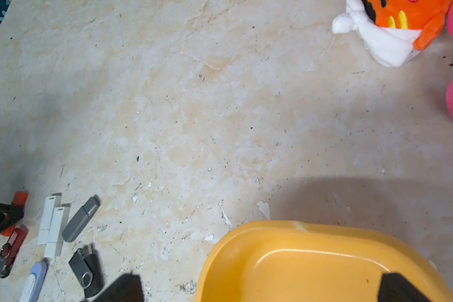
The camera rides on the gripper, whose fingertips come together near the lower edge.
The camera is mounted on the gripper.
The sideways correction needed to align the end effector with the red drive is 31.1 cm to the left.
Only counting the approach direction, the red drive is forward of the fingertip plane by 18.3 cm.
